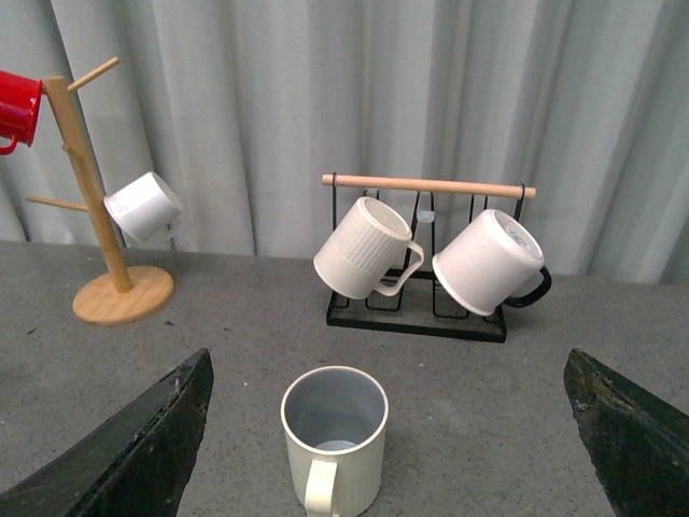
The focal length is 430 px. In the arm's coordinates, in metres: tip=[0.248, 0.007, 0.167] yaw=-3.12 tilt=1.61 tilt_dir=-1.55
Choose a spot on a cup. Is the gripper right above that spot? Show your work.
Cup: at (334, 436)
Spot straight below the gripper: below the image
Offset right in the image ≈ -0.027 m
Offset up in the image ≈ 0.203 m
Image right, in the arm's axes = (cos(yaw), sin(yaw)) = (cos(-3.12), sin(-3.12)) = (-1.000, -0.022)
Image up, in the arm's axes = (-sin(yaw), cos(yaw)) = (0.022, -1.000)
Move = offset right * image right + offset up * image up = -0.027 * (-1.000, -0.022) + 0.203 * (0.022, -1.000) = (0.031, -0.202) m
New position = tip + move = (0.248, 0.007) + (0.031, -0.202) = (0.279, -0.195) m
Length of the move = sqrt(0.031^2 + (-0.202)^2) = 0.204 m
Lined up (within 0.02 m)? 0.204 >= 0.02, so no
